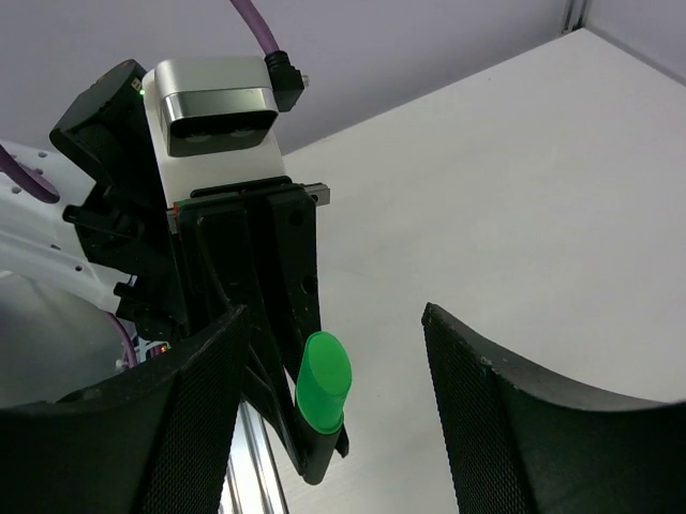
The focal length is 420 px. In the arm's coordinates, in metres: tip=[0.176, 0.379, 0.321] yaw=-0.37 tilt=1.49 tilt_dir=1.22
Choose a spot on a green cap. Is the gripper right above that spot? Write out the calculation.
Green cap: pixel (325, 379)
Going straight down, the gripper lands at: (401, 467)
Error right in the picture ≈ -0.006 m
Error up in the picture ≈ -0.020 m (measured parallel to the ground, though from here the point appears above the landing spot)
Picture right, in the arm's axes = (cos(yaw), sin(yaw)) = (cos(-0.37), sin(-0.37)) = (0.932, -0.362)
Picture up, in the arm's axes = (-sin(yaw), cos(yaw)) = (0.362, 0.932)
Move = error right * picture right + error up * picture up = -0.006 * (0.932, -0.362) + (-0.020) * (0.362, 0.932) = (-0.013, -0.016) m
New position = tip + move = (0.176, 0.379) + (-0.013, -0.016) = (0.163, 0.363) m
Length of the move = sqrt((-0.013)^2 + (-0.016)^2) = 0.021 m
Lined up (within 0.02 m)? 0.021 >= 0.02, so no
